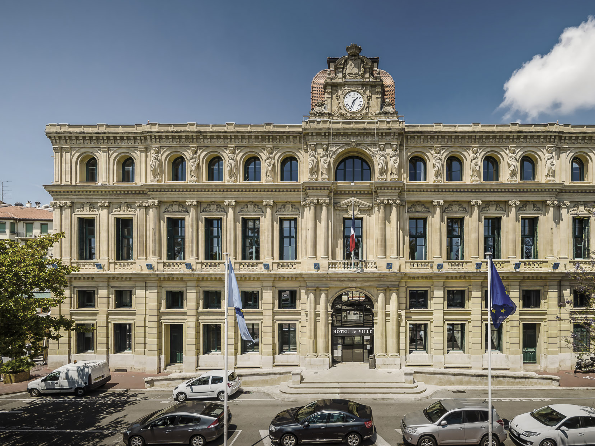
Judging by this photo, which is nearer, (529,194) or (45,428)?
(45,428)

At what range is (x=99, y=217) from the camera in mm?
33656

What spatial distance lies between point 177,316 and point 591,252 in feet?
107

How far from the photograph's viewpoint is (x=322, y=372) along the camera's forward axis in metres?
27.0

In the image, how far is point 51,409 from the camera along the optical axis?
2490cm

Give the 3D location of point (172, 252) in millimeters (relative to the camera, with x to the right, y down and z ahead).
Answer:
(-10701, 2663, 32649)

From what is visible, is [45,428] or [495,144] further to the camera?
[495,144]

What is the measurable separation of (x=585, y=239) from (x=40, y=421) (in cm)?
4211

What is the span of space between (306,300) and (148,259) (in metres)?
14.2

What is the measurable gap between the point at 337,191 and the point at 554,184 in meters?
18.6

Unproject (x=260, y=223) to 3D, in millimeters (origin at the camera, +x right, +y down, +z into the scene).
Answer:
(-2961, 1, 31123)

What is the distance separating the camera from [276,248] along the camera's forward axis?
30.7 metres

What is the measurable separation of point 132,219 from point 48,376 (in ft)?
42.9

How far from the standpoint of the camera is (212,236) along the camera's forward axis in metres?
32.1

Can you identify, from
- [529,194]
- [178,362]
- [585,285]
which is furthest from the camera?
[178,362]

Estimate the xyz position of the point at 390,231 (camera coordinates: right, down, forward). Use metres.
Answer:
(8.10, 0.73, 28.38)

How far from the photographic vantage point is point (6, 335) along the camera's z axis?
805 inches

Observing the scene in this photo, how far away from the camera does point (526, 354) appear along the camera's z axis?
87.1ft

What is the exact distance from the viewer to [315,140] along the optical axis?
97.3ft

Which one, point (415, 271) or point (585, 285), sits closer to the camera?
point (585, 285)

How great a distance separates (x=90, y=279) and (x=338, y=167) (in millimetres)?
23838

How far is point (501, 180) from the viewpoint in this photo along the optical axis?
91.2 ft

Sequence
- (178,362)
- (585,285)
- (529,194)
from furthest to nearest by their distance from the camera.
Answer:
(178,362) → (529,194) → (585,285)
